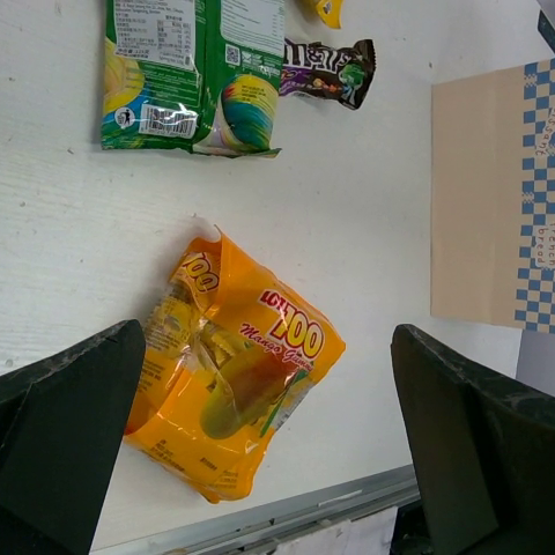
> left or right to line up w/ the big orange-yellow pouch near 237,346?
Pretty sure it's left.
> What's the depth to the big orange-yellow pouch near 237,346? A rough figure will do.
Depth: 31cm.
